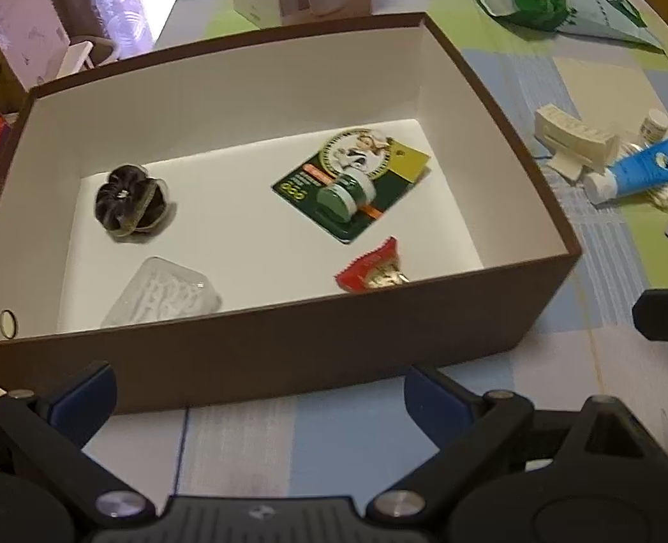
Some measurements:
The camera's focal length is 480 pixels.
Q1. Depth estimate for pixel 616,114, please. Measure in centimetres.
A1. 45.7 centimetres.

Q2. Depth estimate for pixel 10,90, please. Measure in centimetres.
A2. 91.2 centimetres.

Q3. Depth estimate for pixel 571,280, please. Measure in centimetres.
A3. 35.0 centimetres.

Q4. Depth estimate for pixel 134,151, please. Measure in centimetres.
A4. 41.1 centimetres.

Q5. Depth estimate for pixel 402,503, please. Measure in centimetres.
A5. 6.3 centimetres.

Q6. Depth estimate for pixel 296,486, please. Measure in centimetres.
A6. 27.6 centimetres.

